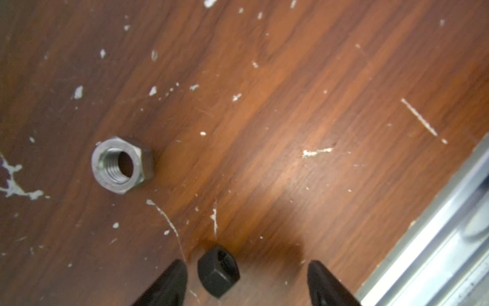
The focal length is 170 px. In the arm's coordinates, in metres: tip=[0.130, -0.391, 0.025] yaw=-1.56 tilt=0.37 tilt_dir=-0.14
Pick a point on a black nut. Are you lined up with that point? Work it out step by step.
Black nut: at (218, 270)
Where the gripper would land: (244, 258)
Offset right in the image ≈ -0.013 m
Offset up in the image ≈ 0.005 m (as if seen from straight overhead; perspective puts the point's pixel below the landing spot)
Image right, in the arm's axes = (cos(yaw), sin(yaw)) = (cos(-1.56), sin(-1.56)) = (0.011, -1.000)
Image up, in the arm's axes = (-sin(yaw), cos(yaw)) = (1.000, 0.011)
Move = offset right * image right + offset up * image up = -0.013 * (0.011, -1.000) + 0.005 * (1.000, 0.011) = (0.005, 0.013) m
Target = tip + move = (0.130, -0.391) + (0.005, 0.013) = (0.135, -0.378) m
Distance to move = sqrt(0.005^2 + 0.013^2) = 0.014 m
Lined up (within 0.02 m)? 0.014 < 0.02, so yes
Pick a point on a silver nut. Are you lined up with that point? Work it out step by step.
Silver nut: at (107, 171)
Where the gripper would land: (244, 258)
Offset right in the image ≈ -0.065 m
Offset up in the image ≈ 0.050 m
Image right, in the arm's axes = (cos(yaw), sin(yaw)) = (cos(-1.56), sin(-1.56)) = (0.011, -1.000)
Image up, in the arm's axes = (-sin(yaw), cos(yaw)) = (1.000, 0.011)
Move = offset right * image right + offset up * image up = -0.065 * (0.011, -1.000) + 0.050 * (1.000, 0.011) = (0.049, 0.066) m
Target = tip + move = (0.130, -0.391) + (0.049, 0.066) = (0.179, -0.325) m
Distance to move = sqrt(0.049^2 + 0.066^2) = 0.082 m
Lined up (within 0.02 m)? 0.082 >= 0.02, so no
